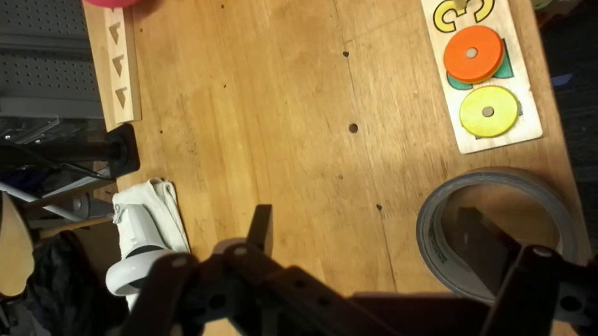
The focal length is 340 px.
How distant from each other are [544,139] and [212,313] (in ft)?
0.808

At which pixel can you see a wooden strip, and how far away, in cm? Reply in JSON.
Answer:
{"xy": [134, 84], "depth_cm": 51.2}

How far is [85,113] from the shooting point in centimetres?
115.2

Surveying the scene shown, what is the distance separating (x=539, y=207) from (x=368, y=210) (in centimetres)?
13.2

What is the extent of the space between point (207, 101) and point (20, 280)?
0.810 meters

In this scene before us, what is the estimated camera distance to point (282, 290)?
0.089m

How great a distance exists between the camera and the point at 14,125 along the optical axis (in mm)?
1175

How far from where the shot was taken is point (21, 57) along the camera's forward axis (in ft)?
3.319

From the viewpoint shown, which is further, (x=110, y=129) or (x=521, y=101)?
(x=110, y=129)

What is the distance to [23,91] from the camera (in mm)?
1015

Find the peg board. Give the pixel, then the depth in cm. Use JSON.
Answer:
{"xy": [529, 124], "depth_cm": 23.4}

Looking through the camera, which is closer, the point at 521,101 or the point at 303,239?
the point at 521,101

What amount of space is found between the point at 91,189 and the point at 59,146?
4.387 ft

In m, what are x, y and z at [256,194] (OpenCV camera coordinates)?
(-0.052, 0.029, 0.402)

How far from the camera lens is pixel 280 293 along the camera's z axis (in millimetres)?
88

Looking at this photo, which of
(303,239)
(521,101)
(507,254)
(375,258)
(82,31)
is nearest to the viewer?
(507,254)

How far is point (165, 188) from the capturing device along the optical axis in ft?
1.600

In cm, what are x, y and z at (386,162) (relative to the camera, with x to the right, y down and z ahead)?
(7.7, -0.7, 30.8)

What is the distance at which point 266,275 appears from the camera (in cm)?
9.8
